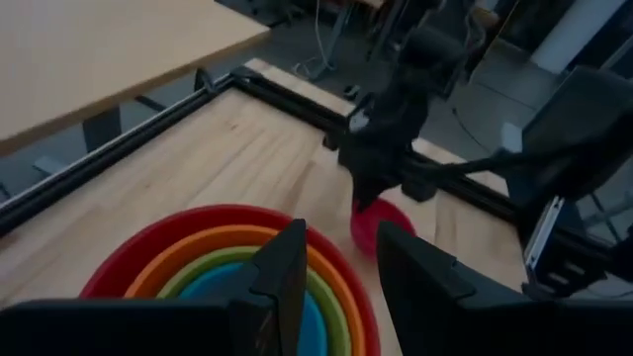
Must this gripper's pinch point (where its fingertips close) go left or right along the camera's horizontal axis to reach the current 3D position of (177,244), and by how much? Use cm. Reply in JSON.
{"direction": "left", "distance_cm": 14.8}

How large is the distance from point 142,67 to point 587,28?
18.672 feet

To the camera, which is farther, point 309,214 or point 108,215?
point 309,214

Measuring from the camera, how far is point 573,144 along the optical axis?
0.571 meters

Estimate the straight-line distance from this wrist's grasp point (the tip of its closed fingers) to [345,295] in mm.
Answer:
247

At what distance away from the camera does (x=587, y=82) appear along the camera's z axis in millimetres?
1450

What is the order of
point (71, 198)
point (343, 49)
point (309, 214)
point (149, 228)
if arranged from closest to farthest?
point (149, 228), point (71, 198), point (309, 214), point (343, 49)

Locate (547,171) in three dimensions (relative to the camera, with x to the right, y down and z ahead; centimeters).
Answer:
(48.0, -2.0, 66.6)

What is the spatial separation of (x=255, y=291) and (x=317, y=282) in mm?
297

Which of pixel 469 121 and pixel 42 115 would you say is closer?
pixel 42 115

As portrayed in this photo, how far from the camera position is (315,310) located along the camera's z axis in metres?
0.332

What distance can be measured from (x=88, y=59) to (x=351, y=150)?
51.2 centimetres

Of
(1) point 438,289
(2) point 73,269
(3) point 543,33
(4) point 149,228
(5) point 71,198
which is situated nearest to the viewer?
(1) point 438,289

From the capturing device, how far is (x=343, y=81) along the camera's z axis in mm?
2881

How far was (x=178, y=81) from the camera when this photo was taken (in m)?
0.697

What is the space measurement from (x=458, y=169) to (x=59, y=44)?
0.798 meters

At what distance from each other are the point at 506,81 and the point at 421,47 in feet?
15.807

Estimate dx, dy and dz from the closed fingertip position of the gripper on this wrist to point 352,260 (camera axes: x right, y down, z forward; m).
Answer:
(0.041, 0.102, 0.377)

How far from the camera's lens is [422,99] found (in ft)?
1.172

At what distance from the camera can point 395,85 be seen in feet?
1.175

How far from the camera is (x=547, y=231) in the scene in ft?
2.086

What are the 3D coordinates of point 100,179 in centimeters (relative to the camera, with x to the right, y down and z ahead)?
(-30.7, -0.2, 44.6)

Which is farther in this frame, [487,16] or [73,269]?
[487,16]

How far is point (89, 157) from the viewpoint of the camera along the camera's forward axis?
0.448m

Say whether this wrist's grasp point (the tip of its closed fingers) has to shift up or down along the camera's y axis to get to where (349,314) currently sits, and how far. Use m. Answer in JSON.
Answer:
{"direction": "down", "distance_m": 0.118}

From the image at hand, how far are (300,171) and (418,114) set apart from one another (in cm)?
27.7

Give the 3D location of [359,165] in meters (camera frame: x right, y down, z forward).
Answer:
(0.054, -0.020, 0.423)
